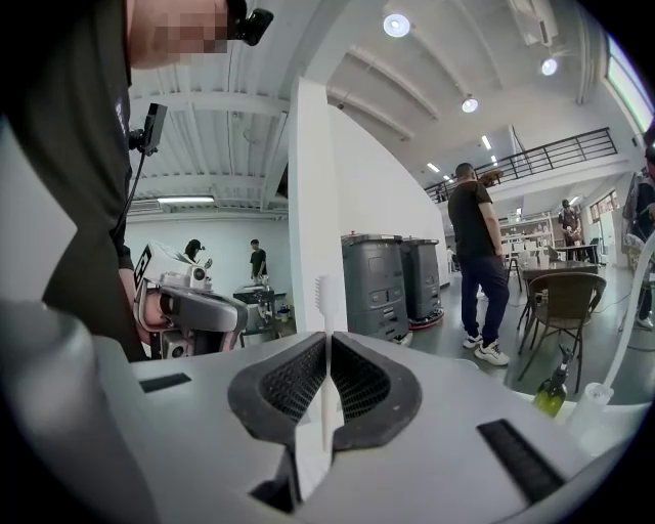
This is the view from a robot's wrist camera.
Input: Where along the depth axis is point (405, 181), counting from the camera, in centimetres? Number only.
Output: 275.5
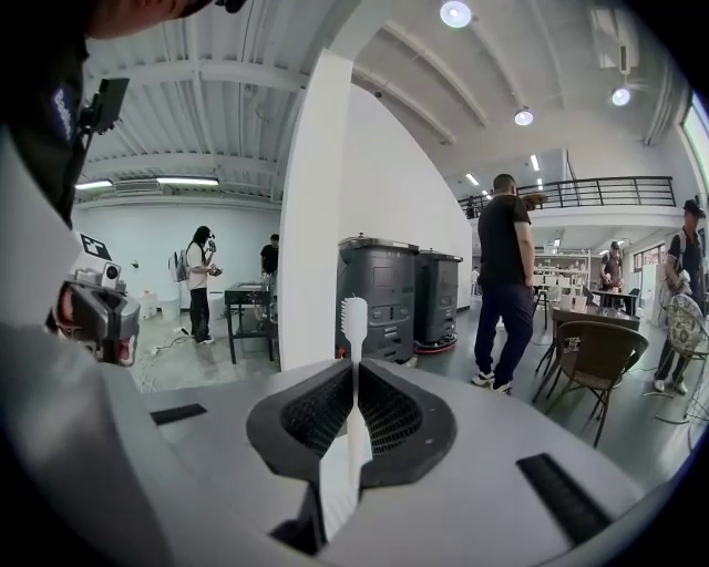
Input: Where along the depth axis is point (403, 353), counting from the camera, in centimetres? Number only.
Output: 118.5
